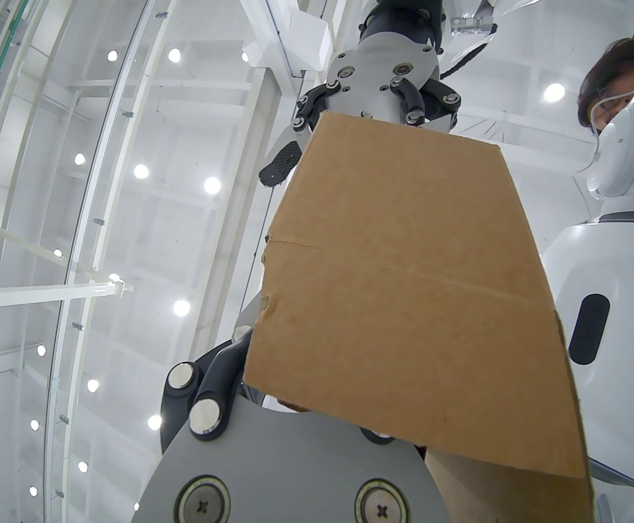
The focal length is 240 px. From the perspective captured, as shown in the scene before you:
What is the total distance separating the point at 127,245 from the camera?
3776 millimetres

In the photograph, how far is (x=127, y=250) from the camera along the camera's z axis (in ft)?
12.38

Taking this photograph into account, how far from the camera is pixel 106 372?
3797 mm

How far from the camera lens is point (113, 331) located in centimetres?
382.3
